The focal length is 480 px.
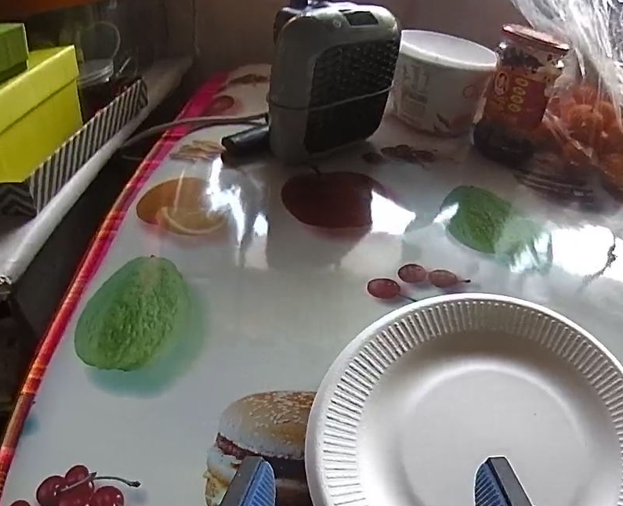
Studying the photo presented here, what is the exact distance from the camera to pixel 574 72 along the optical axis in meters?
0.44

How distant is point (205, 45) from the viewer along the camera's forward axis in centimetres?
66.6

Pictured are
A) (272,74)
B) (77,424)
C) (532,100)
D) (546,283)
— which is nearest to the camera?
(77,424)

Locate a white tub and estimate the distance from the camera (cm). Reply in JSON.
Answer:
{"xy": [441, 80], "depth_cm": 44.2}

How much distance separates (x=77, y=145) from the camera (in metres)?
0.41

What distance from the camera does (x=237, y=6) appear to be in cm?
63.2

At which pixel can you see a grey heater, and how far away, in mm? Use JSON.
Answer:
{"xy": [331, 80], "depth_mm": 361}

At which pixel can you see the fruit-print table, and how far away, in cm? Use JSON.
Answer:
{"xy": [296, 260], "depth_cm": 32.2}

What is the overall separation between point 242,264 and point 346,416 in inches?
5.50

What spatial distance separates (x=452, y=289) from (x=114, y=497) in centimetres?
23.9

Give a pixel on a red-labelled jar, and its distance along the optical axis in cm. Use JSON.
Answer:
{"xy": [519, 92], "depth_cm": 40.3}

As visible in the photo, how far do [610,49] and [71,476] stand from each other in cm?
62.6

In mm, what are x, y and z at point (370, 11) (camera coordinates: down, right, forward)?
(-201, 41, 359)

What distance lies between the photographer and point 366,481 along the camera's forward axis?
0.627 feet

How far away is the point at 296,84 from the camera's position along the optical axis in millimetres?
353

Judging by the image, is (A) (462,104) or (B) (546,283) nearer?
(B) (546,283)

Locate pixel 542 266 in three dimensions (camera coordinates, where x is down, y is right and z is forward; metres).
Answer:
(0.006, 0.171, 0.331)

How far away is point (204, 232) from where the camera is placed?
0.34 m

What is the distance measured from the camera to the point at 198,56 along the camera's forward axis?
2.222 feet

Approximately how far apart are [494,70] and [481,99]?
3.9 centimetres

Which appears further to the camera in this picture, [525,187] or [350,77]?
[525,187]
